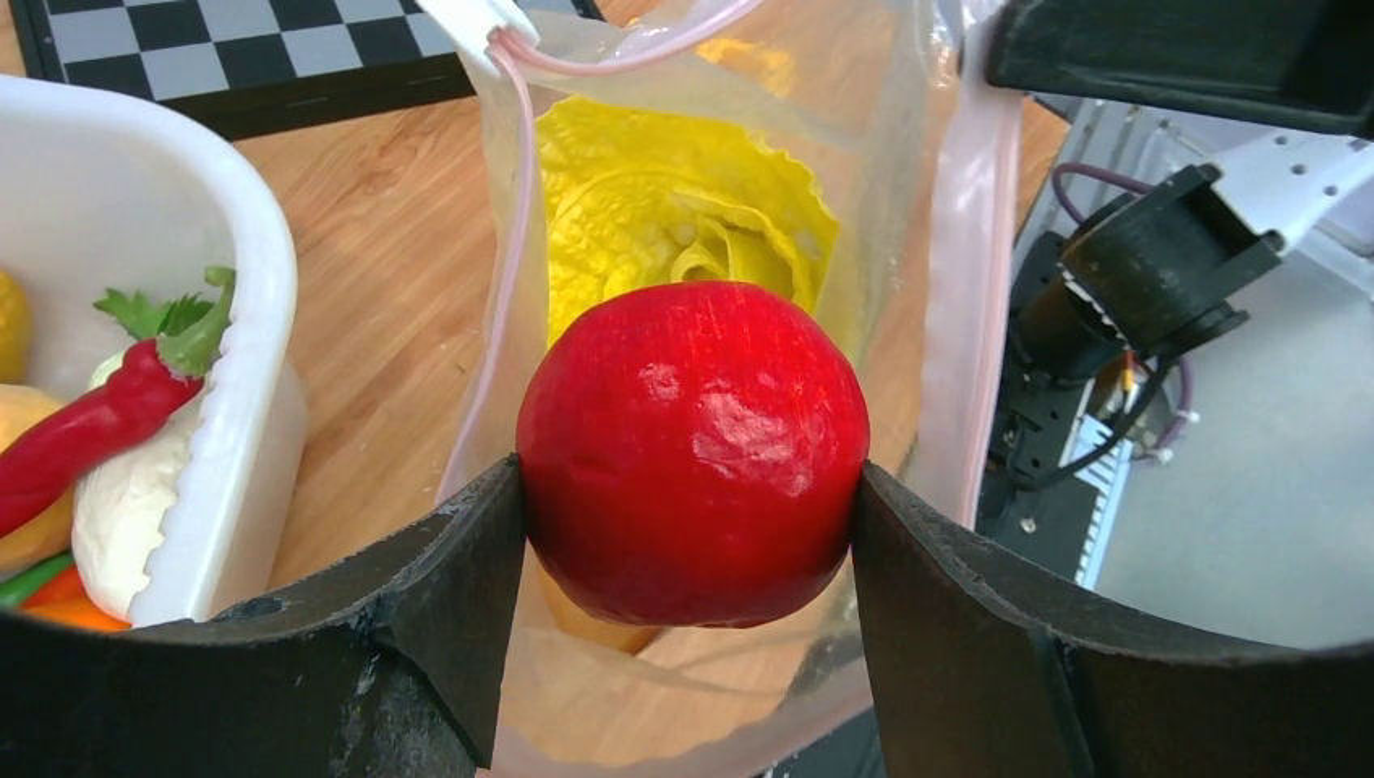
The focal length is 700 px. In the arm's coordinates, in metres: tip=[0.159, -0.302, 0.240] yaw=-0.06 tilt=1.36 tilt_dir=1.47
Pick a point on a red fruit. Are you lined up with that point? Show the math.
Red fruit: at (692, 451)
Where the gripper would land, going straight down: (693, 477)
Gap right in the picture ~ -0.006 m
Gap up in the picture ~ -0.007 m (measured parallel to the ground, though from here the point appears above the landing spot)
Picture right, in the arm's axes = (cos(yaw), sin(yaw)) = (cos(-0.06), sin(-0.06)) = (0.998, -0.060)
Picture up, in the arm's axes = (-sin(yaw), cos(yaw)) = (0.060, 0.998)
Move = gap right * picture right + gap up * picture up = -0.006 * (0.998, -0.060) + (-0.007) * (0.060, 0.998) = (-0.006, -0.007) m
New position = tip + move = (0.159, -0.302) + (-0.006, -0.007) = (0.153, -0.309) m
Length of the move = sqrt((-0.006)**2 + (-0.007)**2) = 0.009 m
Lined up (within 0.02 m)? 0.009 < 0.02, so yes
